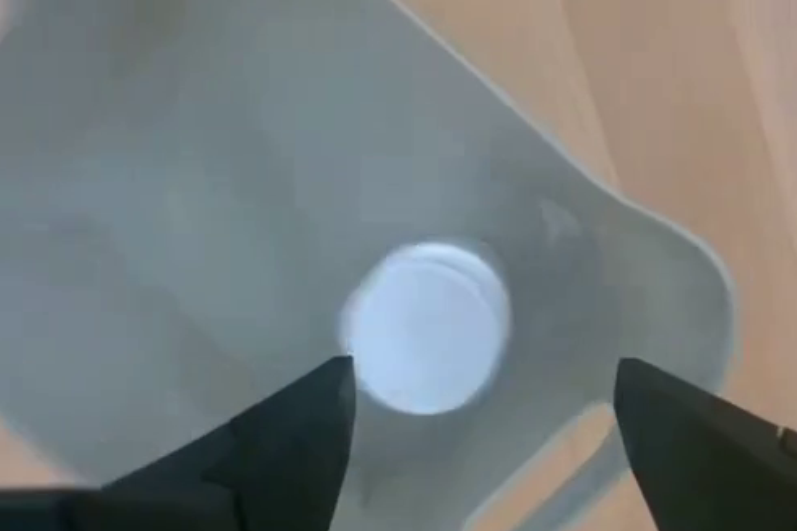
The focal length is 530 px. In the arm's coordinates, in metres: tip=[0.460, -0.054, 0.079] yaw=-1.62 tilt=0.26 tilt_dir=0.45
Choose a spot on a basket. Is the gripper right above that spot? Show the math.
Basket: pixel (164, 213)
Spot straight below the gripper: (495, 310)
Gap right in the image: about -0.131 m
Gap up in the image: about 0.036 m
Image right, in the arm's axes = (cos(yaw), sin(yaw)) = (cos(-1.62), sin(-1.62)) = (-0.049, -0.999)
Image up, in the arm's axes = (-sin(yaw), cos(yaw)) = (0.999, -0.049)
Move = gap right * image right + gap up * image up = -0.131 * (-0.049, -0.999) + 0.036 * (0.999, -0.049) = (0.042, 0.129) m
New position = tip + move = (0.460, -0.054) + (0.042, 0.129) = (0.502, 0.075) m
Distance to move = sqrt(0.042^2 + 0.129^2) = 0.136 m
Lined up (within 0.02 m)? 0.136 >= 0.02, so no
